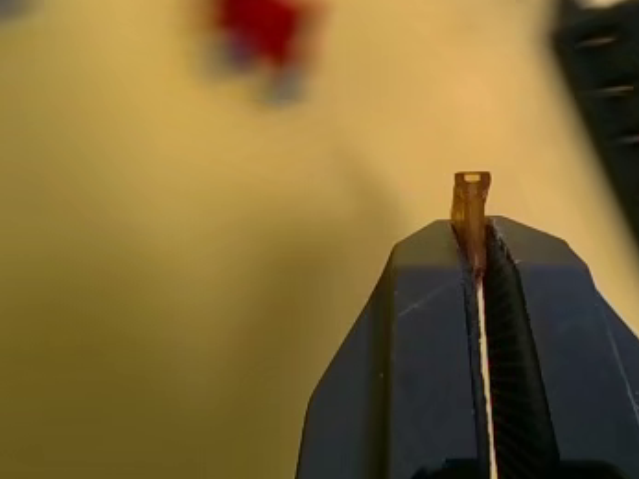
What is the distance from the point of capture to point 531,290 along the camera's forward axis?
73 millimetres

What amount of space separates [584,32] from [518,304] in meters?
0.15

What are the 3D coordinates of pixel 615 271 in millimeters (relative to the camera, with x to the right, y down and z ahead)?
(78, 9, 184)

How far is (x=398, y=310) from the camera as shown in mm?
72

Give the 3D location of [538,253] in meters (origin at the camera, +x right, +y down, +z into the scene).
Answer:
(0.025, 0.002, 0.081)

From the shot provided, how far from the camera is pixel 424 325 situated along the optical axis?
0.07 m

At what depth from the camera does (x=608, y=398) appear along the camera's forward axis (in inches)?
2.43

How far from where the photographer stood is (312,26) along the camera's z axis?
0.11 m

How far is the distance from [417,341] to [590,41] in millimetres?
159

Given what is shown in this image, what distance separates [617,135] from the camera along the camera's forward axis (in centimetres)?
20.0

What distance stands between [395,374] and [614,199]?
160 millimetres

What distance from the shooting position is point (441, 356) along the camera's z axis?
6.7 centimetres

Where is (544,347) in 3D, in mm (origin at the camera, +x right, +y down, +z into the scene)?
(21, 10, 66)

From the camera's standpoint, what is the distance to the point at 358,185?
11.0 cm

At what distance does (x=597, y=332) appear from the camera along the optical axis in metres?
0.07
